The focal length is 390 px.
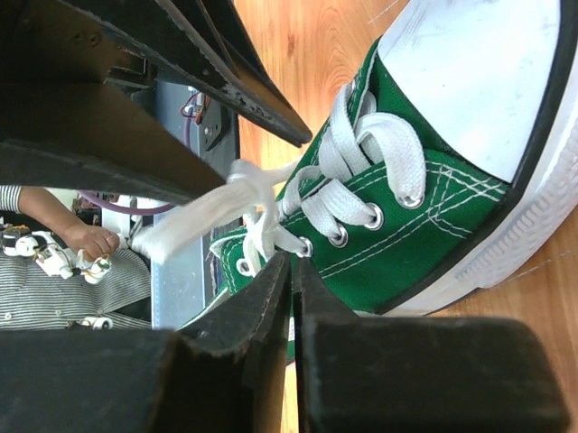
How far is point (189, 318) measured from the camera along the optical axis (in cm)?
54.3

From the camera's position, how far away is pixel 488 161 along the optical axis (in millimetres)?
101

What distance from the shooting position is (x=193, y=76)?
0.113 m

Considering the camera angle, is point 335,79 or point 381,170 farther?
point 335,79

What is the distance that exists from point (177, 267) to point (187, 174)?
1.615 ft

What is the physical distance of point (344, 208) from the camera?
0.136 metres

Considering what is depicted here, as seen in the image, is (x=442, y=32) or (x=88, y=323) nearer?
(x=442, y=32)

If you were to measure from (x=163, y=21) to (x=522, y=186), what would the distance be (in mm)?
103

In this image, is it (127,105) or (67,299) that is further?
(67,299)

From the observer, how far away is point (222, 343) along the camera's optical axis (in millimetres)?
70

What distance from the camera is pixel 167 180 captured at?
0.139 metres

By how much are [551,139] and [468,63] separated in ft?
0.094

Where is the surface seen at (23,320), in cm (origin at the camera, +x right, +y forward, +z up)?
(-57.3, 86.2, -22.6)

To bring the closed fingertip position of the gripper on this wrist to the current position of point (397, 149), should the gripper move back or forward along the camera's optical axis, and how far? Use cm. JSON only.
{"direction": "back", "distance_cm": 3.5}

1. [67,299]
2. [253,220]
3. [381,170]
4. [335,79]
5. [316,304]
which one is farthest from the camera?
[67,299]

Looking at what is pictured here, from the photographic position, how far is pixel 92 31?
13.4cm

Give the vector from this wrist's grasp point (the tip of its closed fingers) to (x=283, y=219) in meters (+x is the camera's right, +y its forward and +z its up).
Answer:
(-0.004, 0.012, 0.016)

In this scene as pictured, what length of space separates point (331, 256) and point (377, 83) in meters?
0.065

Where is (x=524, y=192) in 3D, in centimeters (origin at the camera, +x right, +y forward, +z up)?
(6.2, 9.9, 0.6)

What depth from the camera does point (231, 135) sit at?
403 mm

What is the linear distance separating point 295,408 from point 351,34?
0.795 feet

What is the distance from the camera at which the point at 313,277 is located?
0.116 m

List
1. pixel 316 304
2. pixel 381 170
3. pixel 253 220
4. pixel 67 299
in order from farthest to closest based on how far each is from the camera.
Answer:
pixel 67 299 → pixel 253 220 → pixel 381 170 → pixel 316 304

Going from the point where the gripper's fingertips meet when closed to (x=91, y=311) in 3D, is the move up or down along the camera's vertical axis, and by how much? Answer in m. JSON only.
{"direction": "down", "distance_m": 0.204}

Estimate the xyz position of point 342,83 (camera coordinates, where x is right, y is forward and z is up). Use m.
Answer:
(0.032, 0.225, 0.078)

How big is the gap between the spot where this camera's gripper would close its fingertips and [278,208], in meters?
0.026

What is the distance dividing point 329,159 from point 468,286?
66 millimetres
